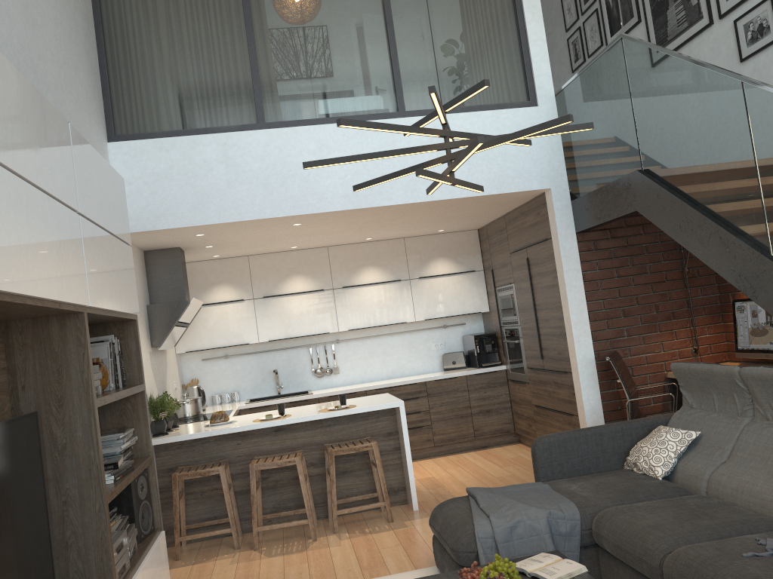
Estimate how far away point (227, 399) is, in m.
7.236
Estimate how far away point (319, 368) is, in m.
7.479
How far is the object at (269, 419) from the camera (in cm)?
527.1
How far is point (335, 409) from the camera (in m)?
5.324
